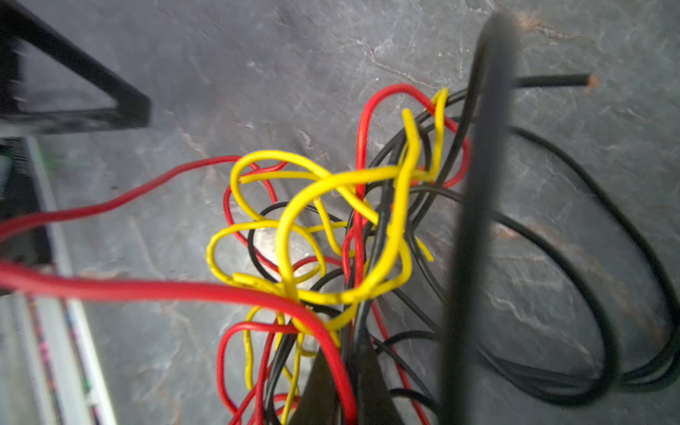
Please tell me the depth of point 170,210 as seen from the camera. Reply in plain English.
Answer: It's roughly 17.1 cm from the lens.
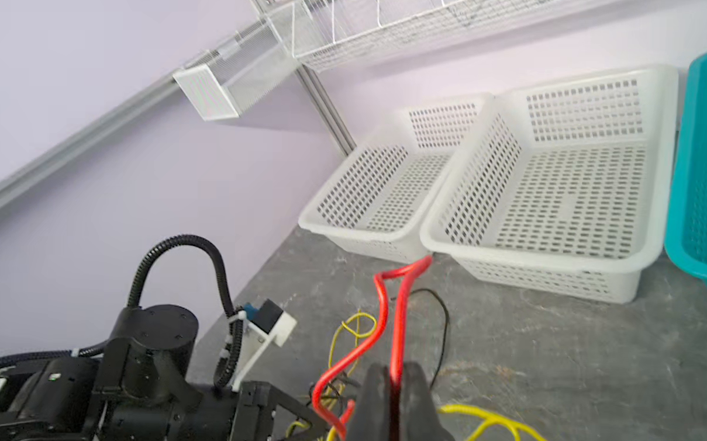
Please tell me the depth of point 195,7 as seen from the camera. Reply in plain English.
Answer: It's roughly 80.9 cm from the lens.
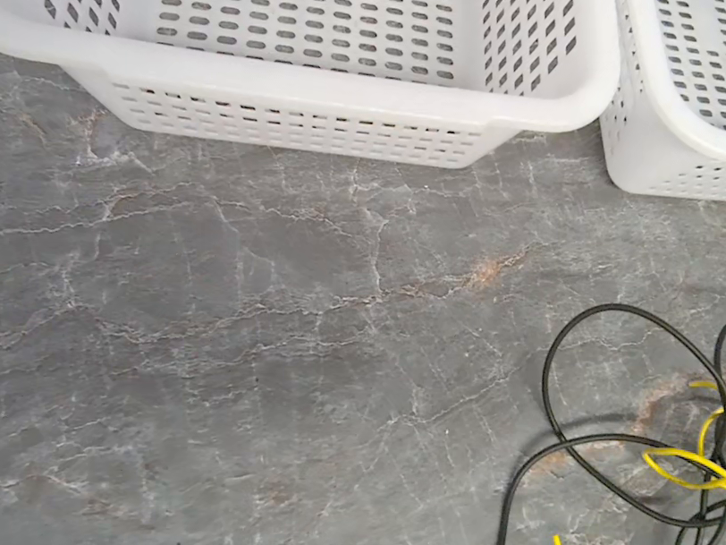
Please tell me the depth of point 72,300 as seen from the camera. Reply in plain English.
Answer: It's roughly 30.1 cm from the lens.
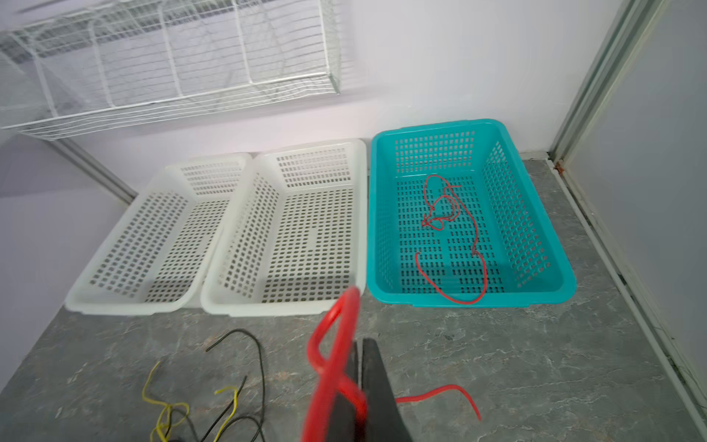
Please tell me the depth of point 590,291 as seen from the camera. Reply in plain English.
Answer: It's roughly 38.7 cm from the lens.
